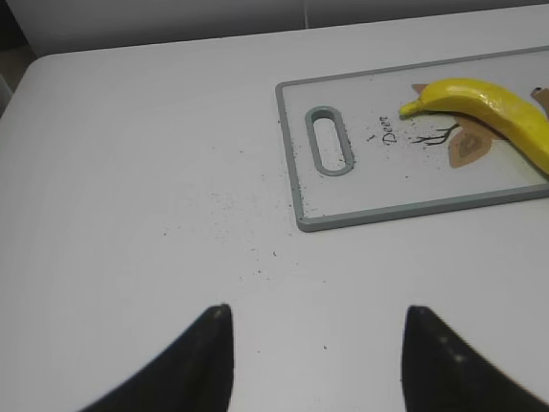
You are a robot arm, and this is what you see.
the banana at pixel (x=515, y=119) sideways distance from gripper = 7.6 inches to the right
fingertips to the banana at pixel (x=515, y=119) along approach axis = 14.1 inches
